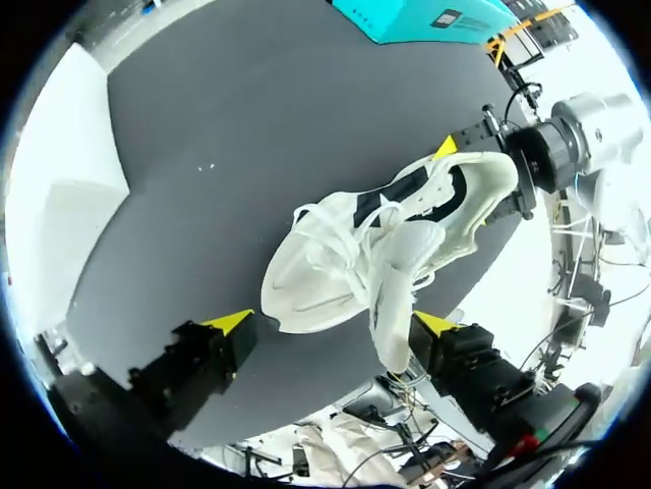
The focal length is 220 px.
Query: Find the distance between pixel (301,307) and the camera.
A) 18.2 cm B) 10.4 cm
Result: A) 18.2 cm
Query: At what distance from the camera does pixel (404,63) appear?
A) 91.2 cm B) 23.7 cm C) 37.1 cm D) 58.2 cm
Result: B) 23.7 cm
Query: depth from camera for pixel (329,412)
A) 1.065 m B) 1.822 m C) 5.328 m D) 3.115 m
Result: A) 1.065 m
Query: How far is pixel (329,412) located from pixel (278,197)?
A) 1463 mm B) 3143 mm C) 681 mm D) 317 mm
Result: A) 1463 mm
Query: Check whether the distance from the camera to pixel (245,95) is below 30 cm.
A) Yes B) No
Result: A) Yes
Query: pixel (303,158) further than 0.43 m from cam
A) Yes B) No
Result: B) No
